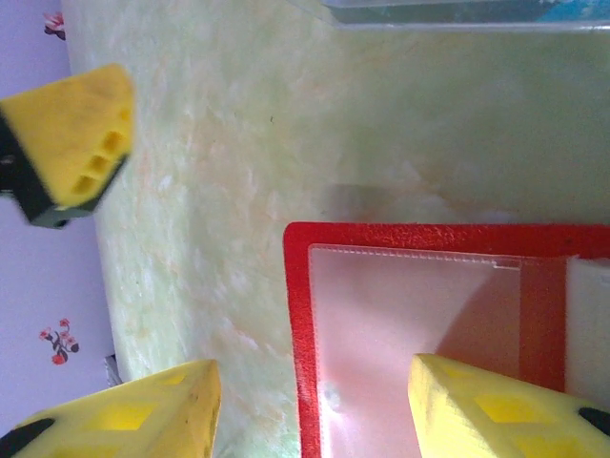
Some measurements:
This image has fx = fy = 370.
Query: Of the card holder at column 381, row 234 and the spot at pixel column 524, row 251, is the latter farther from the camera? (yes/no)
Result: No.
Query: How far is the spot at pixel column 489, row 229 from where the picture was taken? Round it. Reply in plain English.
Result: Looks like 8 centimetres.
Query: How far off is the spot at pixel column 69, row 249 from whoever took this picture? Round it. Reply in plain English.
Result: The depth is 54 centimetres.
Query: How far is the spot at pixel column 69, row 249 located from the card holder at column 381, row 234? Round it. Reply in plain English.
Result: Roughly 58 centimetres.
